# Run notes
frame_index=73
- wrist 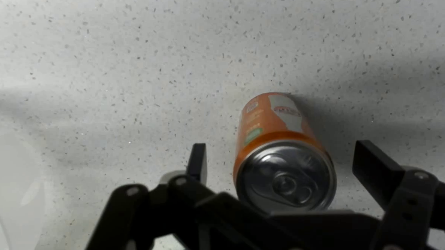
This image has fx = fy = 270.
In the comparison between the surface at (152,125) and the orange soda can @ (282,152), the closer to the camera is the orange soda can @ (282,152).
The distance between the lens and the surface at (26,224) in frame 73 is 21.6 centimetres.
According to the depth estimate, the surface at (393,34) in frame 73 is 21.6 centimetres from the camera.
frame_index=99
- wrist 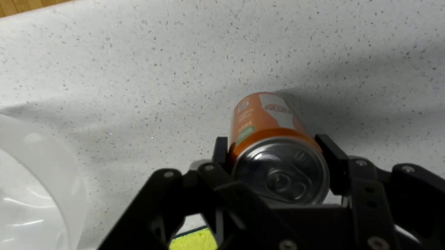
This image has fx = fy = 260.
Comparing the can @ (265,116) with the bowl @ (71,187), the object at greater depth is the bowl.
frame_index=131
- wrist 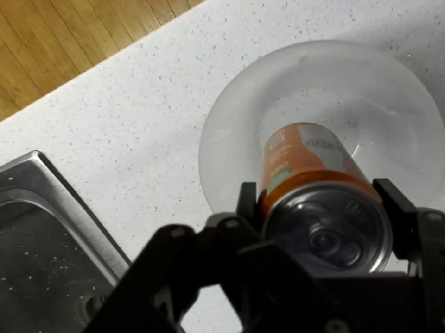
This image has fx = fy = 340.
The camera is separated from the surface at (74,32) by 124.4 centimetres.
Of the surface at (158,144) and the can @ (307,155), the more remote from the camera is the surface at (158,144).
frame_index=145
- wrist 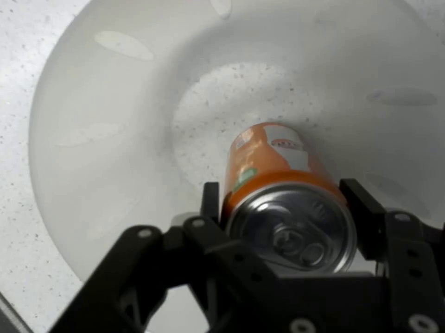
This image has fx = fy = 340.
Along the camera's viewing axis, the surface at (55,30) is 22.0 centimetres out.
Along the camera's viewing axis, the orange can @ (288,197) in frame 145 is 13.0 centimetres out.
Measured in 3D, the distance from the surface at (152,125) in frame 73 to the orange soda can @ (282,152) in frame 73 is 15.2 centimetres.
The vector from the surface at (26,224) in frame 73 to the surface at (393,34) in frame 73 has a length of 32.4 centimetres.
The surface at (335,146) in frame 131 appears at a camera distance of 16.4 centimetres.
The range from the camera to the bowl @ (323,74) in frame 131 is 32.7 centimetres.
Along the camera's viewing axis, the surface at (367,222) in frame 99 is 7.9 centimetres out.
